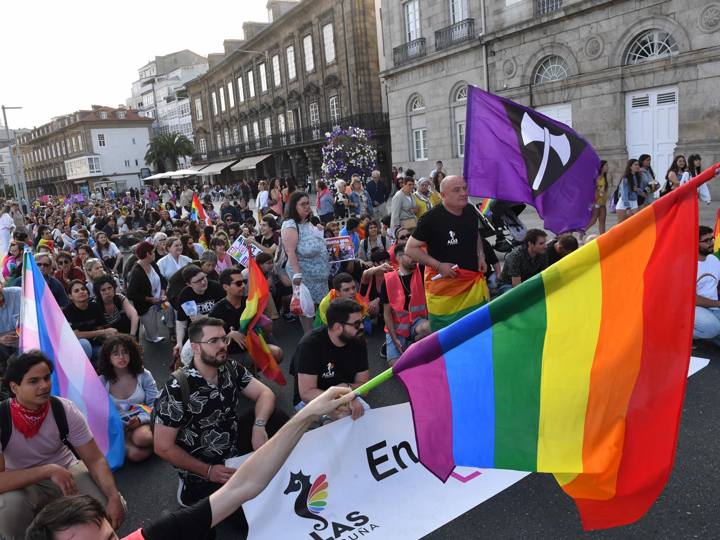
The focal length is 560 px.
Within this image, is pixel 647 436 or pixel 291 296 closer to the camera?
pixel 647 436

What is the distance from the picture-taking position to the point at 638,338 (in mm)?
2333

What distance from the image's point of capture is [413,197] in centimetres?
1062

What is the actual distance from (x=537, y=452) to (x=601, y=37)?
18.0m

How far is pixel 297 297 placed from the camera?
6.95 meters

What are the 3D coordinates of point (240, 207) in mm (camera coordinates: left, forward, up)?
(4124, 19117, 2164)

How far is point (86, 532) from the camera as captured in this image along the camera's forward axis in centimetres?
201

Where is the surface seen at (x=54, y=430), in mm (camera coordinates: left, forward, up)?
(2000, 3613, -1047)

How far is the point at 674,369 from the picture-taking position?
90.5 inches

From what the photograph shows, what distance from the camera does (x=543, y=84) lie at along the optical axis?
19276 millimetres

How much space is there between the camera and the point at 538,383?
235 cm

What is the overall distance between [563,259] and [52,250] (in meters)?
11.7

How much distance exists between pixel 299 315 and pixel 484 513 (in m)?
5.00

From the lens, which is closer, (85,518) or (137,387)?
(85,518)

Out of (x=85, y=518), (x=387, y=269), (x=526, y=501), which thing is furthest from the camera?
(x=387, y=269)

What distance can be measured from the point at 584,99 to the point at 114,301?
53.1ft

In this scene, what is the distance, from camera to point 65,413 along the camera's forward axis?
3582mm

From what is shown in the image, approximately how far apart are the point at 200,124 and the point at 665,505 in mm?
63414

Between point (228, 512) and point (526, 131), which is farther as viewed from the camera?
point (526, 131)

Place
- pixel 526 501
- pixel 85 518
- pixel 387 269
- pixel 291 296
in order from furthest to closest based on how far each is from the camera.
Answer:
pixel 291 296 > pixel 387 269 > pixel 526 501 > pixel 85 518

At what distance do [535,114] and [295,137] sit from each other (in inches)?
1487

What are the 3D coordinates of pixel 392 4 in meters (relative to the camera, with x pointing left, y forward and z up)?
(-1.51, 25.74, 12.29)

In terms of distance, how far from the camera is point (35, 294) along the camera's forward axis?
15.9 feet
